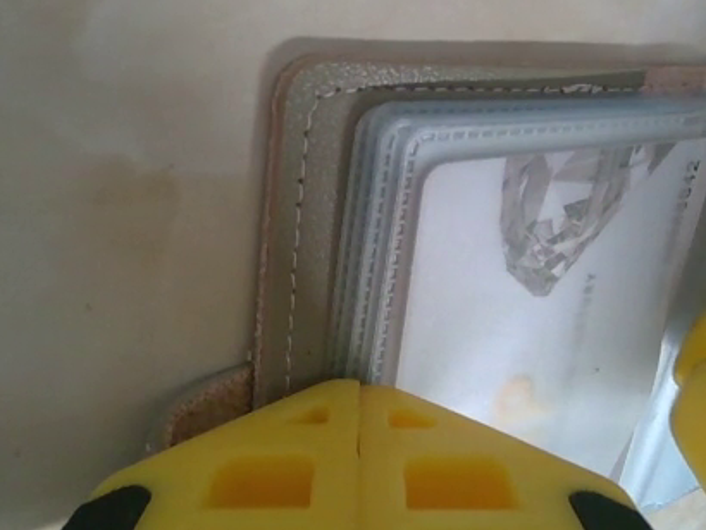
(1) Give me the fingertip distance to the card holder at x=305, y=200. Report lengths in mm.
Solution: 33
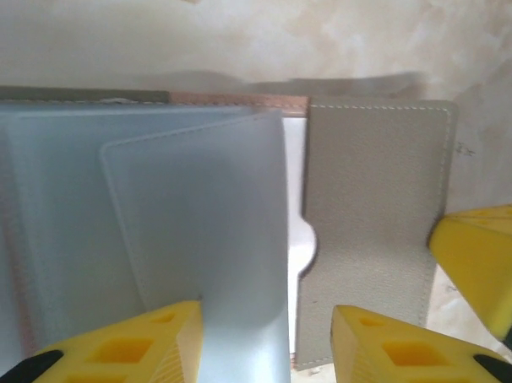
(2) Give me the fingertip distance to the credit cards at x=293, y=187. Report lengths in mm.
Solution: 43
